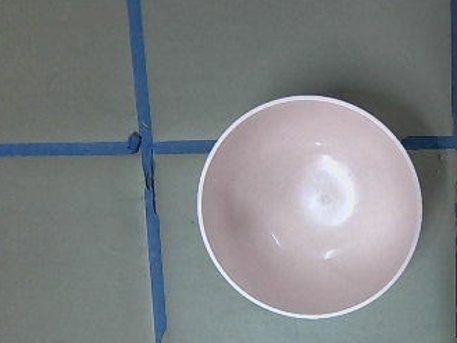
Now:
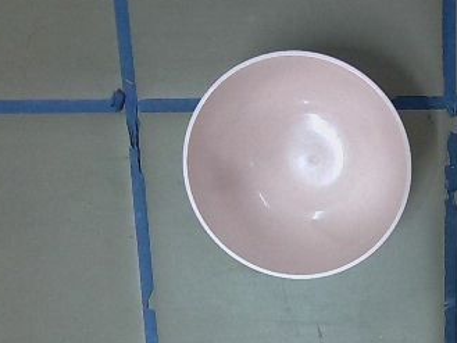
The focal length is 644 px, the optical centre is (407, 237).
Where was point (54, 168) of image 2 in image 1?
[71, 209]
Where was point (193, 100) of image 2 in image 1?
[208, 142]
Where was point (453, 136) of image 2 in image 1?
out of view
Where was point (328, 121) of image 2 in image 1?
[339, 162]
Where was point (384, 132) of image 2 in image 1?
[394, 173]
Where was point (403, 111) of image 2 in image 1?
[413, 152]
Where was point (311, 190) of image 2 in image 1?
[323, 230]
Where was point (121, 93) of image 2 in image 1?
[137, 136]
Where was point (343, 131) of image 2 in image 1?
[355, 171]
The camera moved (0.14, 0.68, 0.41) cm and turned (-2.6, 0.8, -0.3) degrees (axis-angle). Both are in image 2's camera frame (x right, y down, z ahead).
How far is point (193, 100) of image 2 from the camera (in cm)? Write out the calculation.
Same point in image 1: (208, 142)
Lens distortion: small
With the camera's turn undone = (208, 142) rotated by (2.6, -0.8, 0.3) degrees = (197, 110)
Disparity in y = 110 − 100 = 10 px
Pixels from centre = 110 − 237 = -127 px
Depth = (focal length × move down − pixels from centre × move ahead) / disparity = (644 × 0.68 − (-127) × 0.41) / 10 = (437.92 − (-52.07)) / 10 = 489.99 / 10 = 49.0 cm
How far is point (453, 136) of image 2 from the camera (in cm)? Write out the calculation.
Same point in image 1: out of view, so can't triangulate
Depth ≈ 48.4 cm
